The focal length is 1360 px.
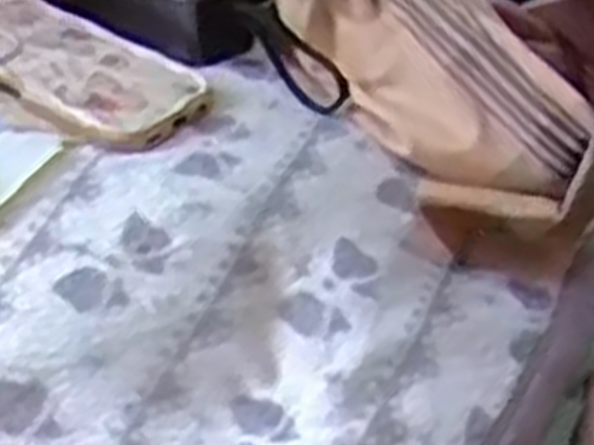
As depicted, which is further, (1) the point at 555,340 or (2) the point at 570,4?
(2) the point at 570,4

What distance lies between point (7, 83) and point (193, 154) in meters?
0.13

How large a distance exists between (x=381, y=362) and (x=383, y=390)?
0.02 meters

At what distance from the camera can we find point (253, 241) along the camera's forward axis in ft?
2.32

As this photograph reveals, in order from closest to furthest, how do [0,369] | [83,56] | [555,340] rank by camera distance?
[0,369] < [555,340] < [83,56]

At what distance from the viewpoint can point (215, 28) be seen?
850 millimetres

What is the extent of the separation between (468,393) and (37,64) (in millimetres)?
327

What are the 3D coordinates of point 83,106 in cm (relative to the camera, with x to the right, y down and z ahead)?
(-12.2, -6.7, 77.5)

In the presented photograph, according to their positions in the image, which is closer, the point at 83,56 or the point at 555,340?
the point at 555,340

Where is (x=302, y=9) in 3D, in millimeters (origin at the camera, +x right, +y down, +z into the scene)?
(3, -130, 835)

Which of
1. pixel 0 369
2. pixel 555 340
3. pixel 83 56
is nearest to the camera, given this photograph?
pixel 0 369

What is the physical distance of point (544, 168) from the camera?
2.409ft

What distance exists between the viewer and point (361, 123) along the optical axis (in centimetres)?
80.2

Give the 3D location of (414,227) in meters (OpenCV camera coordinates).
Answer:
(0.064, 0.003, 0.745)

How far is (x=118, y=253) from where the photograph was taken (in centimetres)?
68.3

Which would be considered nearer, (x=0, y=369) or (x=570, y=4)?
(x=0, y=369)

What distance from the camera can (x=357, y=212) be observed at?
0.74 m

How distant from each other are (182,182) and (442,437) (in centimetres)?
19.6

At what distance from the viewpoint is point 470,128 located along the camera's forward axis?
754 millimetres

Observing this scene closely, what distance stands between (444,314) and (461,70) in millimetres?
147

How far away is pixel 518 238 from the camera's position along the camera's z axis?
0.75 meters

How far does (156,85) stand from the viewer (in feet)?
2.58

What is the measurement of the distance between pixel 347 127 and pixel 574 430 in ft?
0.71
